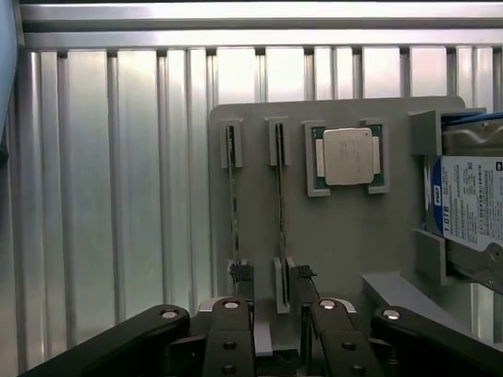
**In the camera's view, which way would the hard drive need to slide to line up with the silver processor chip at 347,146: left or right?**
Left

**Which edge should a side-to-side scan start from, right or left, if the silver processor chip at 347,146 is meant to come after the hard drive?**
Right

